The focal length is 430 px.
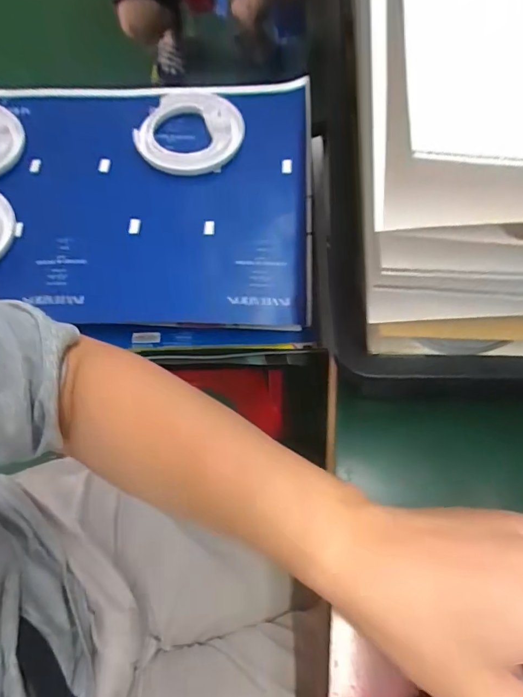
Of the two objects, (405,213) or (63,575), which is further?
(63,575)

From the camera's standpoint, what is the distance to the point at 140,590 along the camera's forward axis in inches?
15.86

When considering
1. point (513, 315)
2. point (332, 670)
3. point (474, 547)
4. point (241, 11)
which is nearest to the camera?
point (474, 547)

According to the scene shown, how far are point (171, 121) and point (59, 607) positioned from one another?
57.5 centimetres

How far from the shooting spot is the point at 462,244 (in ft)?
0.671

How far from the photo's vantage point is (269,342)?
20.75 inches

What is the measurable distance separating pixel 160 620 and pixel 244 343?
31.5 cm

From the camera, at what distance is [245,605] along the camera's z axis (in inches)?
15.96

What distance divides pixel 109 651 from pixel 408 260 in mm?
379

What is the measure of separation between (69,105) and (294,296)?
1.349 ft

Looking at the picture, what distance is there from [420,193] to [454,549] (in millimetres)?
151

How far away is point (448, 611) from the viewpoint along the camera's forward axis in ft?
0.493

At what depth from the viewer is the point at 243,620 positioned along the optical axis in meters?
0.407

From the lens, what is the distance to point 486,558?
0.162m

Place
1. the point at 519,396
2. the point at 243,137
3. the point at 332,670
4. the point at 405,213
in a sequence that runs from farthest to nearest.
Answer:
the point at 243,137 > the point at 519,396 > the point at 332,670 > the point at 405,213

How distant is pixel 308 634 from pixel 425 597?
268mm

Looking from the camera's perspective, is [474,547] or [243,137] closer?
[474,547]

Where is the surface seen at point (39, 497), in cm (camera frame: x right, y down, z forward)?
(-22.5, 15.8, 43.9)

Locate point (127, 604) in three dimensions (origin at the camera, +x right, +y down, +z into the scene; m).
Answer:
(-0.117, 0.230, 0.357)

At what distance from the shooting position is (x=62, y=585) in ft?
1.221

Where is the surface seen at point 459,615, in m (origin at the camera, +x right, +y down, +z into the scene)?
(0.080, 0.107, 0.148)

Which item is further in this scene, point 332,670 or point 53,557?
point 53,557

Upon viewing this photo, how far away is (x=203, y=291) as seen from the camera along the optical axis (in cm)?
55.7
